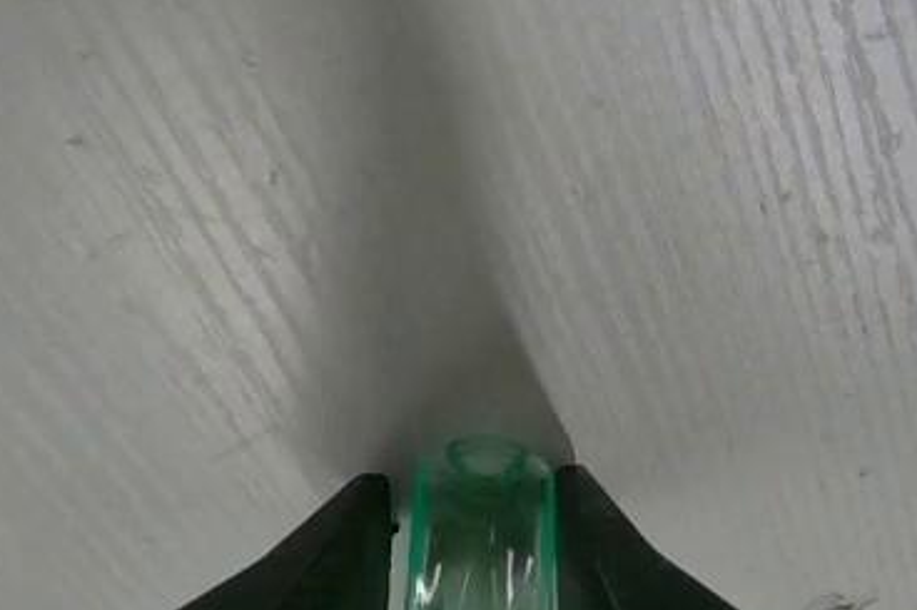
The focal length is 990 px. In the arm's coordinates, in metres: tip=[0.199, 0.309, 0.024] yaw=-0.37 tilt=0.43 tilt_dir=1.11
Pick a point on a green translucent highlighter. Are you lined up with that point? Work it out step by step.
Green translucent highlighter: at (482, 551)
Spot straight below the gripper: (471, 488)
Error right in the image: about 0.001 m
Error up in the image: about -0.002 m
Image right, in the arm's axes = (cos(yaw), sin(yaw)) = (cos(-0.37), sin(-0.37)) = (0.932, -0.362)
Image up, in the arm's axes = (-sin(yaw), cos(yaw)) = (0.362, 0.932)
Move = error right * image right + error up * image up = 0.001 * (0.932, -0.362) + (-0.002) * (0.362, 0.932) = (0.000, -0.002) m
Target = tip + move = (0.199, 0.309) + (0.000, -0.002) = (0.199, 0.307) m
Length of the move = sqrt(0.000^2 + (-0.002)^2) = 0.002 m
Lined up (within 0.02 m)? 0.002 < 0.02, so yes
